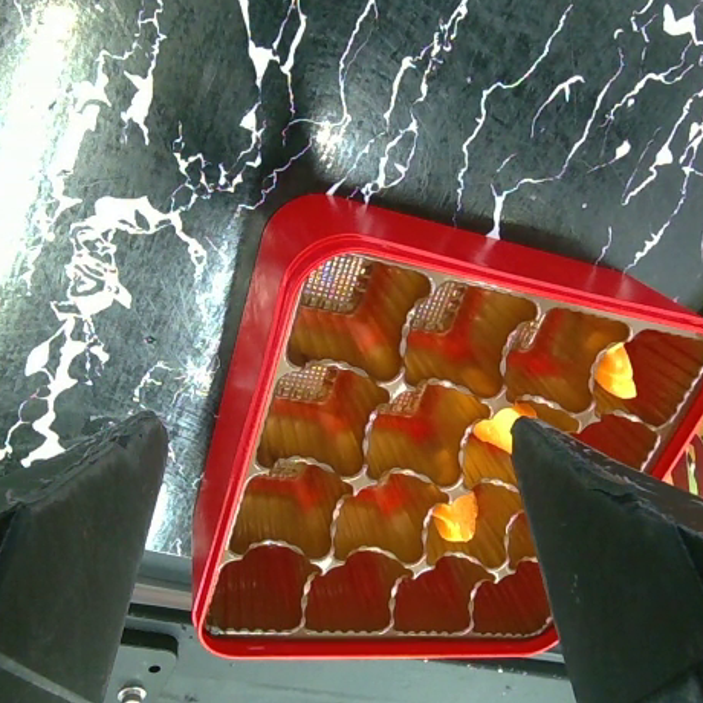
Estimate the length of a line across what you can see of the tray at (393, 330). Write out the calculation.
Actual span ≈ 19.0 cm
Edges: (405, 656), (510, 245)
Apparent span = √((510 − 405)² + (656 − 245)²) = 424 px
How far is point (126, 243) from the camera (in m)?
0.217
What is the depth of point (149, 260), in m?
0.221
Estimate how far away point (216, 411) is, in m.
0.258
